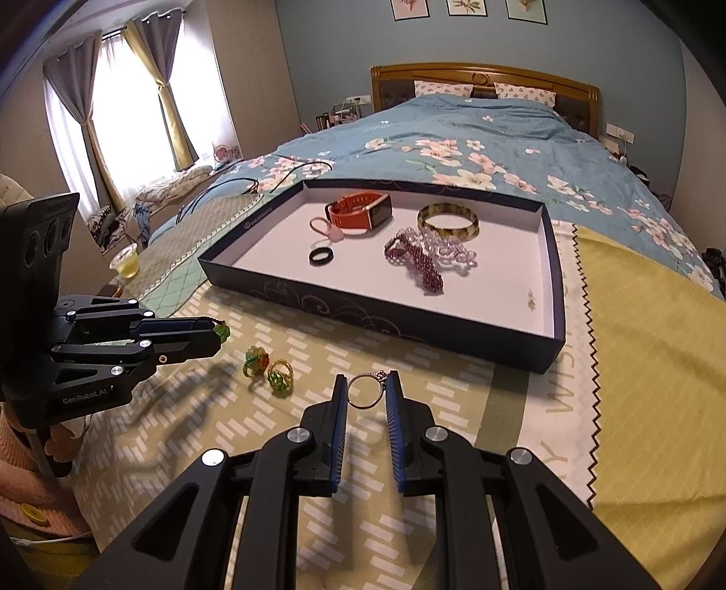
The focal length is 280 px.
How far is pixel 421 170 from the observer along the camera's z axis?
509 millimetres

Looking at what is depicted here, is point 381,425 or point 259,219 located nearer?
point 381,425

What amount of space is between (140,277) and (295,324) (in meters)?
0.29

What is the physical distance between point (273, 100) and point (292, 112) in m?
0.29

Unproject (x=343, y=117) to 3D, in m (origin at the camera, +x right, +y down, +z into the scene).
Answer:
(-0.196, -1.806, 2.090)

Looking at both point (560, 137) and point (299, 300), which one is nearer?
point (299, 300)

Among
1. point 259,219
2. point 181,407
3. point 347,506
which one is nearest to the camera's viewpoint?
point 347,506

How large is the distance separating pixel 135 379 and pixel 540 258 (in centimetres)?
30.6

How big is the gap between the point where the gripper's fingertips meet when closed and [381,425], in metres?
0.03

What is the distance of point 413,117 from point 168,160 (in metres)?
2.11

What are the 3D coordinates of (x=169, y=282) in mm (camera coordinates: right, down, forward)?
(-233, -37, 273)

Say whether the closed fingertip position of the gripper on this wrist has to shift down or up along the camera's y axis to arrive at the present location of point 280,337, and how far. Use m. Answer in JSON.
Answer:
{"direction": "up", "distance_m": 0.020}

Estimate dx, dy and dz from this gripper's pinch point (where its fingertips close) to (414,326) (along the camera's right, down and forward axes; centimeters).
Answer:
(2.8, -3.0, 3.3)

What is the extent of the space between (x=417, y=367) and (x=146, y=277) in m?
0.37

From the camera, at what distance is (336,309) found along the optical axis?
18.3 cm

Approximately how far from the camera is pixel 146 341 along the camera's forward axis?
12.0 cm

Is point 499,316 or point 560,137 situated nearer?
point 499,316

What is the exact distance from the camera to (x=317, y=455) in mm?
75

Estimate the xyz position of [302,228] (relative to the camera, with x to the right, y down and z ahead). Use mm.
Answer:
(-70, -95, 297)

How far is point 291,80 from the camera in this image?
2.05m

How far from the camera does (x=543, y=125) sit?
1067 mm

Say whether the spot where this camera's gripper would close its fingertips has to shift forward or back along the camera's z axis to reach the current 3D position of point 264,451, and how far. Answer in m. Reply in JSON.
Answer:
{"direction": "back", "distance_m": 0.059}

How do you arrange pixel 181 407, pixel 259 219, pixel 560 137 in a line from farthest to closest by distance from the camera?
1. pixel 560 137
2. pixel 259 219
3. pixel 181 407

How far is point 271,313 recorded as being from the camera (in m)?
0.21

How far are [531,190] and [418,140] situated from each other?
1.201 feet

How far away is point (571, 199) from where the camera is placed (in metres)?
0.49

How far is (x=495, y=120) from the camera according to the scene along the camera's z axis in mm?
1175
